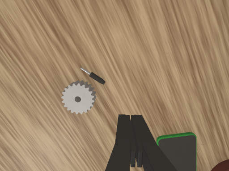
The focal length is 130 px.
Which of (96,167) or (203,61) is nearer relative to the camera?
(203,61)

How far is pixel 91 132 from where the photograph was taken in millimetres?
248

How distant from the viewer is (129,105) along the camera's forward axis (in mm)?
234

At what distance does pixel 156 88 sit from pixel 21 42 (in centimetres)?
22.9

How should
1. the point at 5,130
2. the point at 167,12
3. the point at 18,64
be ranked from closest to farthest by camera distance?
the point at 167,12
the point at 18,64
the point at 5,130

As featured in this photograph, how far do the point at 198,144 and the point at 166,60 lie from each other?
17.4 cm

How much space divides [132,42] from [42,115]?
20.2 cm

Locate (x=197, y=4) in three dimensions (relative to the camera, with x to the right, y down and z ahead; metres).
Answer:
(0.121, -0.118, 0.193)

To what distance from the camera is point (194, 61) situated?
21.4cm

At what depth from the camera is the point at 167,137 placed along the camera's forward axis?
0.241 m

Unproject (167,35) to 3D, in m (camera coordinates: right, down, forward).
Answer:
(0.081, -0.077, 0.204)

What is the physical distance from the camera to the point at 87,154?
0.261m

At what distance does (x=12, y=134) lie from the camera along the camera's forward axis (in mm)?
251

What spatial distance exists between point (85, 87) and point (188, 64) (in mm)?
169

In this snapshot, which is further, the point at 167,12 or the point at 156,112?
the point at 156,112

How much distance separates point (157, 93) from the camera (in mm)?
228

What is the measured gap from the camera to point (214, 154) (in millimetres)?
258
